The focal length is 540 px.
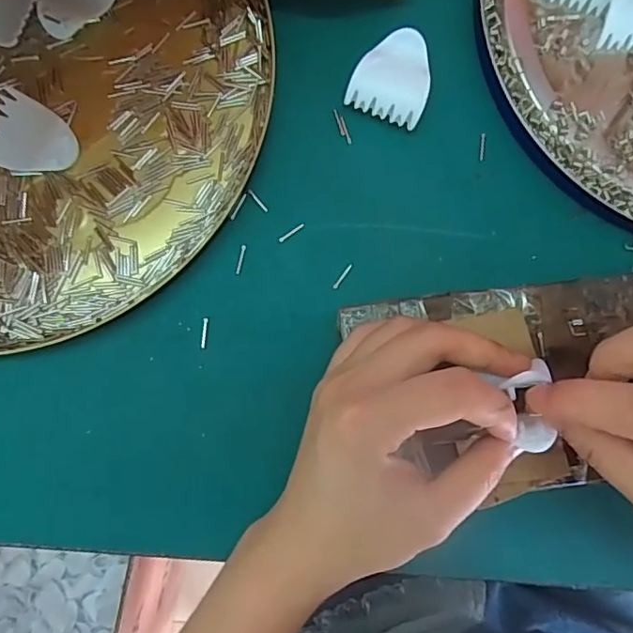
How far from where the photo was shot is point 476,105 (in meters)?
0.292

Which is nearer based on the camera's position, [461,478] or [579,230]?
[461,478]

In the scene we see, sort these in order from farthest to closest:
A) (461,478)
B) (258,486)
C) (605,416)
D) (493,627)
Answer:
(493,627)
(258,486)
(461,478)
(605,416)

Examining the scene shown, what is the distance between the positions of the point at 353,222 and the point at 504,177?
86mm

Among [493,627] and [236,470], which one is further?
[493,627]

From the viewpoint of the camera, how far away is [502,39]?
296 millimetres

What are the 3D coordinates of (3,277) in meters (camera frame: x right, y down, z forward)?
(-0.164, -0.021, 0.276)

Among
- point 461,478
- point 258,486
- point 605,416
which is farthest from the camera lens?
point 258,486

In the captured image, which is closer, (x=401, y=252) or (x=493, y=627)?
(x=401, y=252)

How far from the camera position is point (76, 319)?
0.903ft

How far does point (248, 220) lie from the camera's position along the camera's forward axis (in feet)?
0.941

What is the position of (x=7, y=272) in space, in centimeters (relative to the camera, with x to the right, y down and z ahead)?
(-16.2, -2.3, 27.7)

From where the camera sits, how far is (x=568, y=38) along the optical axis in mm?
292

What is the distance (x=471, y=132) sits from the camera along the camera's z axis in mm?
294

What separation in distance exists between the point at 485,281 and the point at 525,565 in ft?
0.471

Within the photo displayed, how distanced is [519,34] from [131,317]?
0.848 ft

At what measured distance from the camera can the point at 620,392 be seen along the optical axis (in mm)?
190

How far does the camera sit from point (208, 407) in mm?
280

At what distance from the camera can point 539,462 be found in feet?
0.867

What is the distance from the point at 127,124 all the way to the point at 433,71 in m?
0.167

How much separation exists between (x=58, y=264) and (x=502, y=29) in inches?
10.70

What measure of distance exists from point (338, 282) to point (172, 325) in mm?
90

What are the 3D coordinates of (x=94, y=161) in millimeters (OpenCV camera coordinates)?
(-120, -84, 285)
